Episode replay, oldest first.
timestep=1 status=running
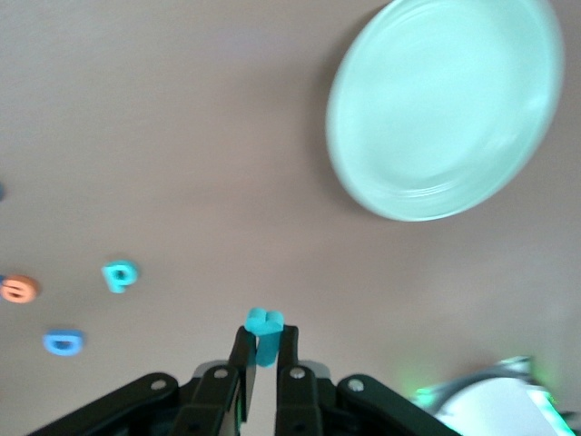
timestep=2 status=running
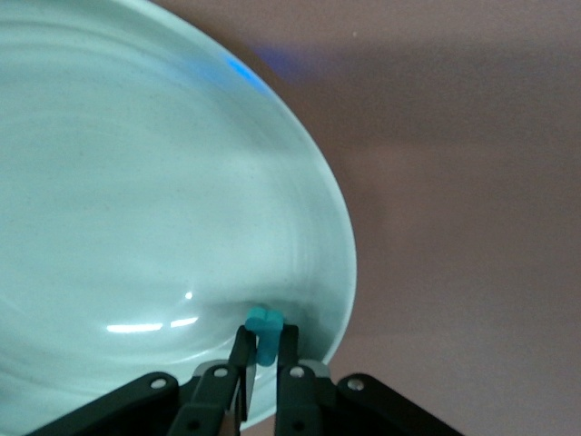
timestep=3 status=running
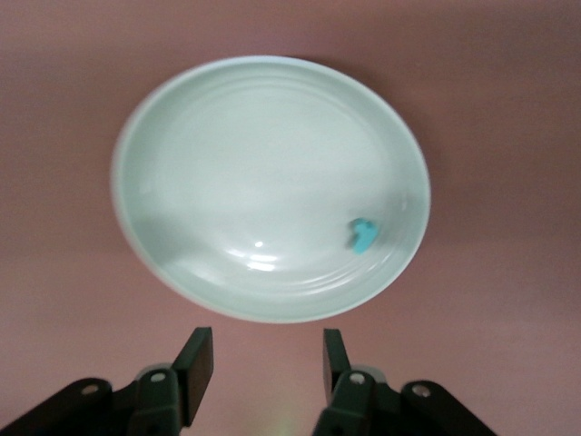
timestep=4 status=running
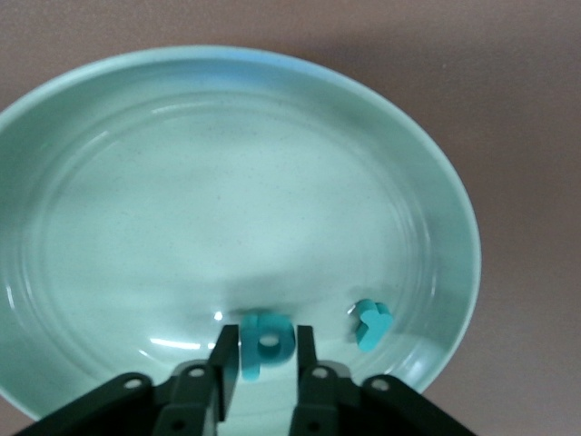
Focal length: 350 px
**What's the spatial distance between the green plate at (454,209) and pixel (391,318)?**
61 millimetres

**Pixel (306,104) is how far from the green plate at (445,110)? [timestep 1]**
127 millimetres

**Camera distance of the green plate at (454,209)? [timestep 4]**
139 millimetres

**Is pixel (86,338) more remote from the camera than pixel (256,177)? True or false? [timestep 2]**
true

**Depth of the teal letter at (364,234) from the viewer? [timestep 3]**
251 millimetres

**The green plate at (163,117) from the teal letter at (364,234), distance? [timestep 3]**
154 millimetres

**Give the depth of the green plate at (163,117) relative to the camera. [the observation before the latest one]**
214 millimetres

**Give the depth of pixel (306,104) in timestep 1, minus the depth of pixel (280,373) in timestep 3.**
-81 millimetres

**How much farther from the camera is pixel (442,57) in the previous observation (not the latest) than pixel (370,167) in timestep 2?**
57 millimetres

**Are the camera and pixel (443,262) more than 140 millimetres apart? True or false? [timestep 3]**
true

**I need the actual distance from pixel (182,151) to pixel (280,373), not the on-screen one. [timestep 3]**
263 millimetres

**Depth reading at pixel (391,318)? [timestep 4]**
167 millimetres

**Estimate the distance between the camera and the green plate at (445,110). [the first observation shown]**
315 millimetres

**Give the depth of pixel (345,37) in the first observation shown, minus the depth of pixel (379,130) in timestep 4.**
150 millimetres

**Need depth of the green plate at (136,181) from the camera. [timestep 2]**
130 millimetres

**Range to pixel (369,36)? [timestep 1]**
271 millimetres

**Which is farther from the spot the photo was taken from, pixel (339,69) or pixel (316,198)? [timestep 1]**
pixel (316,198)

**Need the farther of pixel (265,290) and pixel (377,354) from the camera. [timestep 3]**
pixel (377,354)

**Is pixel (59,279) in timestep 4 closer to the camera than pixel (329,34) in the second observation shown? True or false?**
false

